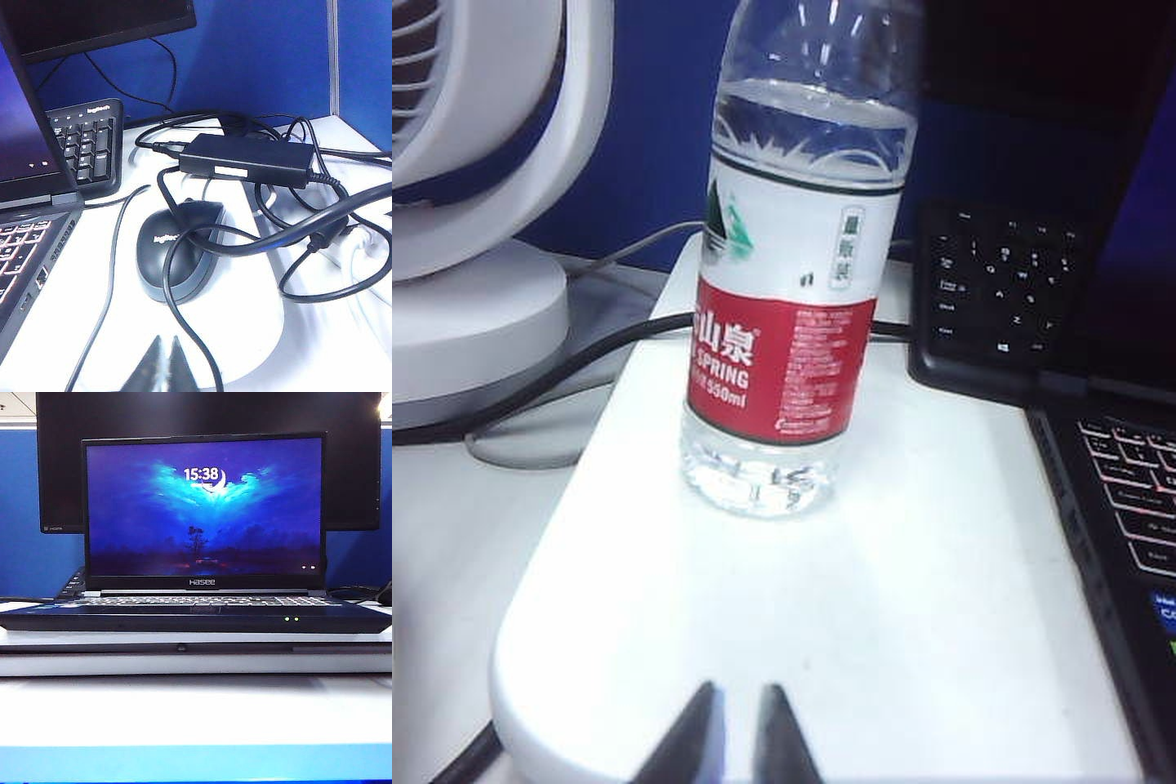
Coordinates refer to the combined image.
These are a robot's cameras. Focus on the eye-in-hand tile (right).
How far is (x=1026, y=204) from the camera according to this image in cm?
56.1

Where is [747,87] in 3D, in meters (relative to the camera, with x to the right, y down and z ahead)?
(-0.010, -0.084, 0.206)

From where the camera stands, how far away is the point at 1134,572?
24.5 centimetres

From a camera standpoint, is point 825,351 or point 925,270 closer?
point 825,351

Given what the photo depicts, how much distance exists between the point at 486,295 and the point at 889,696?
299 mm

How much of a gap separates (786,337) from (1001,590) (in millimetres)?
116

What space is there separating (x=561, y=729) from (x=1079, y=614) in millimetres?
168

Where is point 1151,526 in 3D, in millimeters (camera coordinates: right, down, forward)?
(136, 50, 270)

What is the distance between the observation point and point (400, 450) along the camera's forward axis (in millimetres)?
345

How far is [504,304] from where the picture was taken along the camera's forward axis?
0.39 metres

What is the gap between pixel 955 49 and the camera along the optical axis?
1.338 ft

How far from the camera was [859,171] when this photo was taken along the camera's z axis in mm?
213

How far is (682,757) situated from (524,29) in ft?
1.05

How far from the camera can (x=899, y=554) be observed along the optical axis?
26.4 cm

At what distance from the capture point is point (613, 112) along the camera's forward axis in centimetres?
55.2

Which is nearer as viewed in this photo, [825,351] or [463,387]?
[825,351]

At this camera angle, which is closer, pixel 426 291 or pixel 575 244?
pixel 426 291
